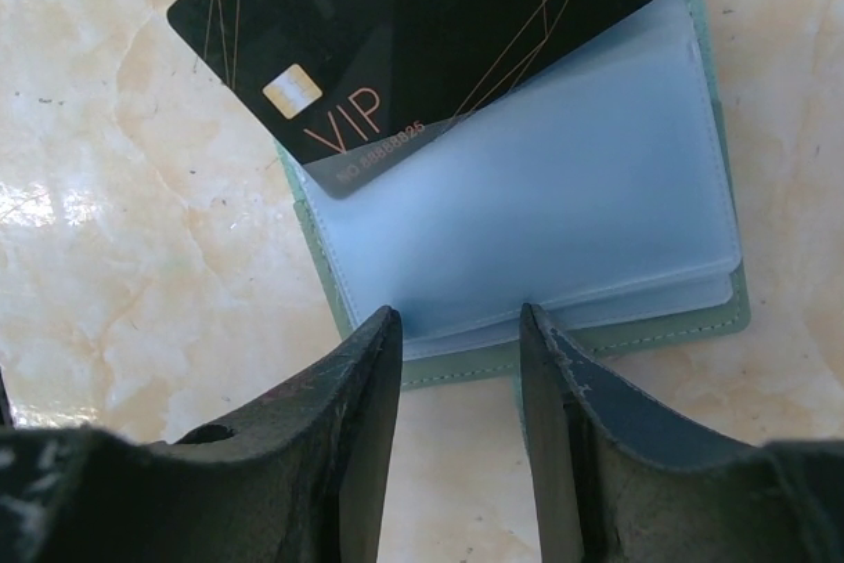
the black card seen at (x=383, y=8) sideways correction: left: 0.5 inches
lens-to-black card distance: 4.6 inches
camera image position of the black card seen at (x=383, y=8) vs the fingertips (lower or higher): higher
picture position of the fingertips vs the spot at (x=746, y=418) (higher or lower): higher
